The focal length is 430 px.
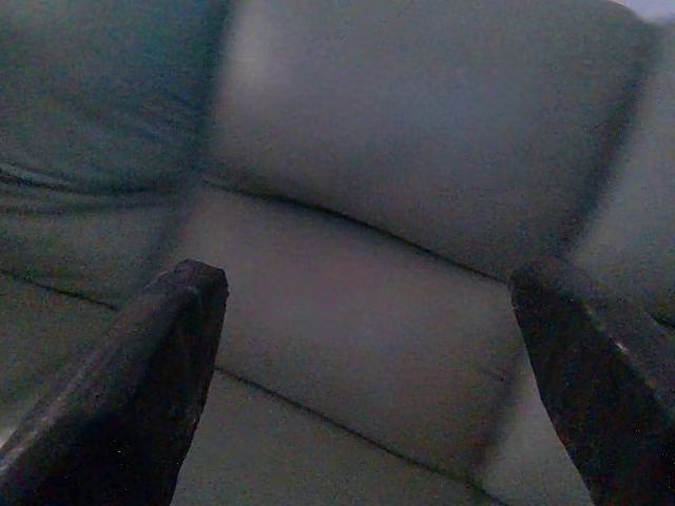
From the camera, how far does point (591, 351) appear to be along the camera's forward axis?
7.1 centimetres

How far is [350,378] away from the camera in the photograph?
0.54 meters

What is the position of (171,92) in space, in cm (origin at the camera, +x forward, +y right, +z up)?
(54.5, -21.5, 20.2)

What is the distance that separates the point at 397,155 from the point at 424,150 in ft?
0.10

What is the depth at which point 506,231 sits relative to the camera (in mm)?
479

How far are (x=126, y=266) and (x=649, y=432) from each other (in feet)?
2.17

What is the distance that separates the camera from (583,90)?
0.42m

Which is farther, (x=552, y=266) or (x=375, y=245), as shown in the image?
(x=375, y=245)

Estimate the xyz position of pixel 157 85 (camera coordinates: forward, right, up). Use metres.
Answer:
(0.540, -0.230, 0.209)

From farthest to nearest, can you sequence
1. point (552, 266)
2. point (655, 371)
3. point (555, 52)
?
point (555, 52), point (552, 266), point (655, 371)

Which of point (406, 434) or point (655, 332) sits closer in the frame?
point (655, 332)

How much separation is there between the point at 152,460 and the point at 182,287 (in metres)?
0.03

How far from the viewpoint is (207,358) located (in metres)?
0.09

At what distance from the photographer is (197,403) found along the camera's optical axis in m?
0.09

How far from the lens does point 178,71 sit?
536 mm

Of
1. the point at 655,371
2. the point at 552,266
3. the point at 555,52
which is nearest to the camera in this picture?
the point at 655,371

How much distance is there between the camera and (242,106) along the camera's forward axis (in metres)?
0.51

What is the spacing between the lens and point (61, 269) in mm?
614

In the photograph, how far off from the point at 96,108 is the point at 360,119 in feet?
1.14

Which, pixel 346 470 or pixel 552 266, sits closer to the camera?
pixel 552 266

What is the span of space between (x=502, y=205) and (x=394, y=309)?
7.00 inches

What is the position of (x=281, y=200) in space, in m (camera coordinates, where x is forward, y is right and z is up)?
(0.564, -0.075, 0.064)

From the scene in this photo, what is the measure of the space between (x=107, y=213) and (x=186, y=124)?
178 mm
